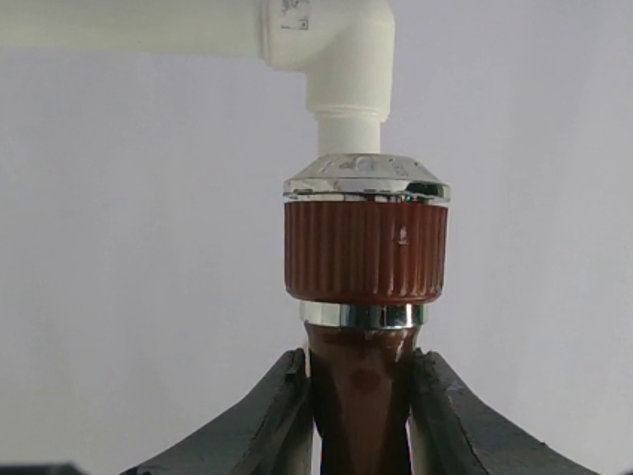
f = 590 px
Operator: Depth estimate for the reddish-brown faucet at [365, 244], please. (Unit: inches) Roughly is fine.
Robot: 4 in.
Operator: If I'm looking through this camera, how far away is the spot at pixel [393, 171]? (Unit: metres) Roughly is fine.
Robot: I'd say 0.11 m.
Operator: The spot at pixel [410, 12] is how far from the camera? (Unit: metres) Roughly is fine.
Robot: It's roughly 0.40 m from the lens.
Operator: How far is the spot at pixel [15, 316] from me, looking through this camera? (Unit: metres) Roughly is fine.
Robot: Roughly 0.52 m.
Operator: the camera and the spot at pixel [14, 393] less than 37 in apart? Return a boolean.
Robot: true
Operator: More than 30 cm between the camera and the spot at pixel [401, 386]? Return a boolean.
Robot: false
